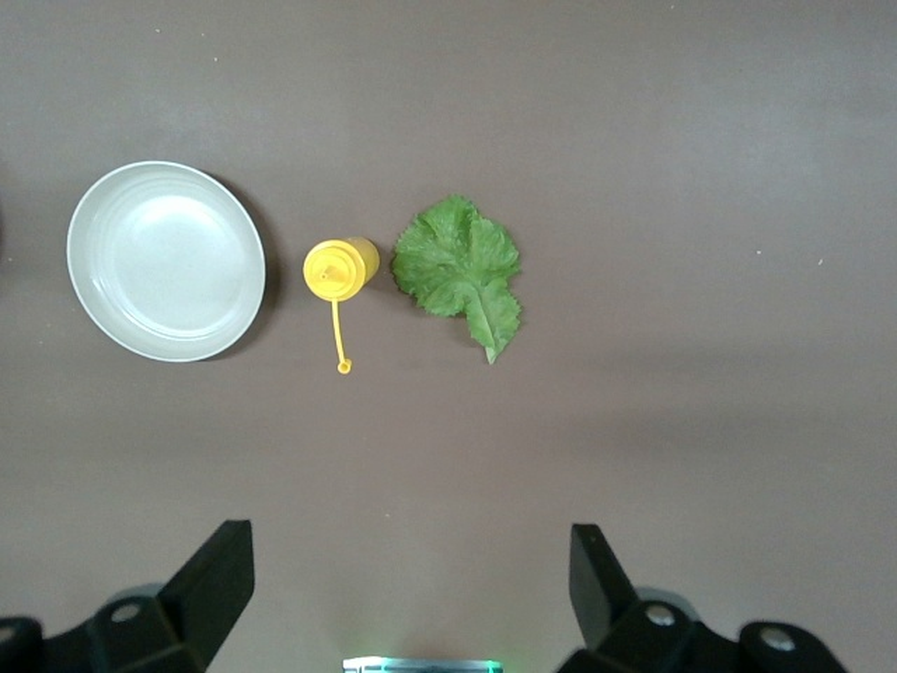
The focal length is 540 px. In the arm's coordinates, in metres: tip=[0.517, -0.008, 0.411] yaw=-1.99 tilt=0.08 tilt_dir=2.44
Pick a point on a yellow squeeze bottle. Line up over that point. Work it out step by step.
Yellow squeeze bottle: at (338, 267)
Going straight down, the gripper lands at: (446, 320)
Gap right in the picture ≈ -0.077 m
Gap up in the picture ≈ 0.065 m
Picture right, in the arm's axes = (cos(yaw), sin(yaw)) = (cos(-1.99), sin(-1.99)) = (-0.407, -0.913)
Picture up, in the arm's axes = (-sin(yaw), cos(yaw)) = (0.913, -0.407)
Move = gap right * picture right + gap up * picture up = -0.077 * (-0.407, -0.913) + 0.065 * (0.913, -0.407) = (0.091, 0.044) m
New position = tip + move = (0.517, -0.008) + (0.091, 0.044) = (0.608, 0.036) m
Length of the move = sqrt(0.091^2 + 0.044^2) = 0.101 m
Already lined up (within 0.02 m)? 0.101 >= 0.02, so no
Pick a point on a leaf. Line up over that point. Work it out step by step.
Leaf: at (456, 260)
Going straight down, the gripper lands at: (446, 320)
Gap right in the picture ≈ 0.011 m
Gap up in the picture ≈ 0.063 m
Picture right, in the arm's axes = (cos(yaw), sin(yaw)) = (cos(-1.99), sin(-1.99)) = (-0.407, -0.913)
Picture up, in the arm's axes = (-sin(yaw), cos(yaw)) = (0.913, -0.407)
Move = gap right * picture right + gap up * picture up = 0.011 * (-0.407, -0.913) + 0.063 * (0.913, -0.407) = (0.053, -0.036) m
New position = tip + move = (0.517, -0.008) + (0.053, -0.036) = (0.570, -0.044) m
Length of the move = sqrt(0.053^2 + (-0.036)^2) = 0.064 m
Already lined up (within 0.02 m)? 0.064 >= 0.02, so no
